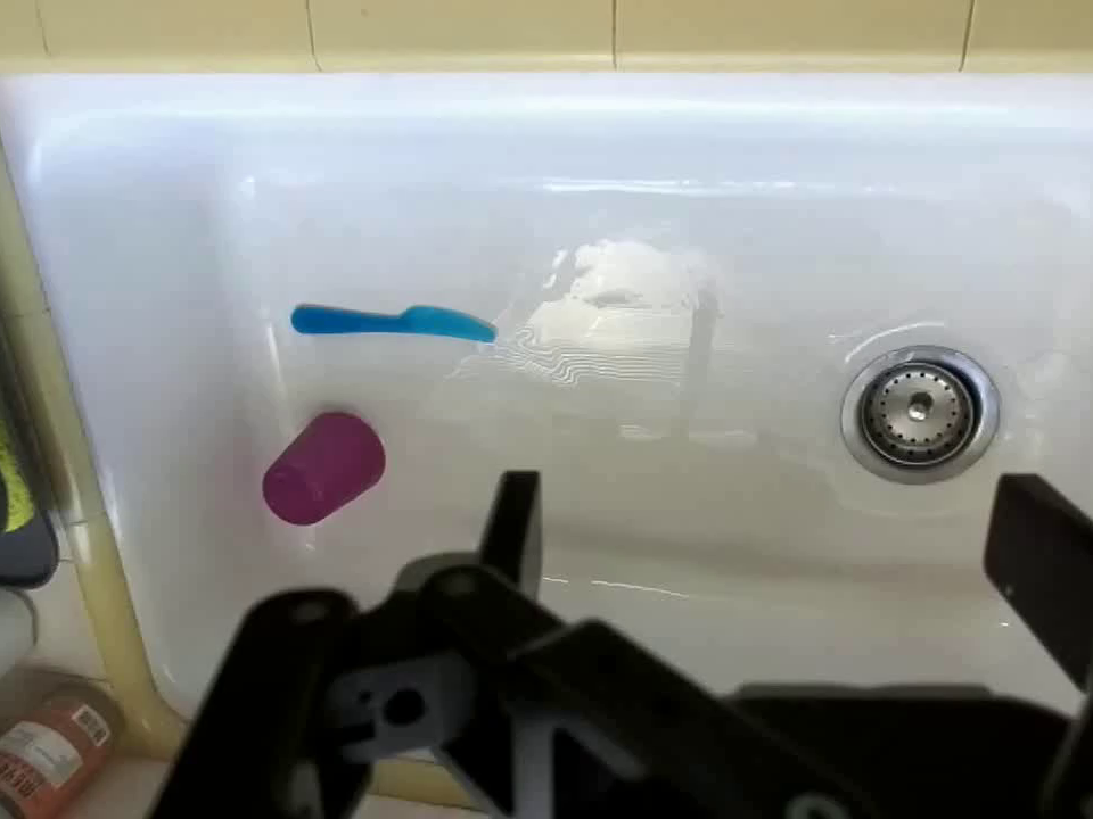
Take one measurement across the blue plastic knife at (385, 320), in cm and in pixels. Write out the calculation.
Physical span ≈ 17.0 cm
Endpoints: (290, 316), (494, 326)
Apparent span = √((494 - 290)² + (326 - 316)²) = 204 px
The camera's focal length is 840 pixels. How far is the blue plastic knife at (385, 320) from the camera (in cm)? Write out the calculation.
Distance = focal length × physical span / apparent span = 840 × 17.0 / 204 = 70.0 cm
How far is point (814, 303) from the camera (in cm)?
60.0
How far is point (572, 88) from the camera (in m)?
0.421
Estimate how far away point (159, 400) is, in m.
0.620
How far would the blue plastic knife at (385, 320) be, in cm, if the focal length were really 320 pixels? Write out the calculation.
Distance = focal length × physical span / apparent span = 320 × 17.0 / 204 = 26.7 cm
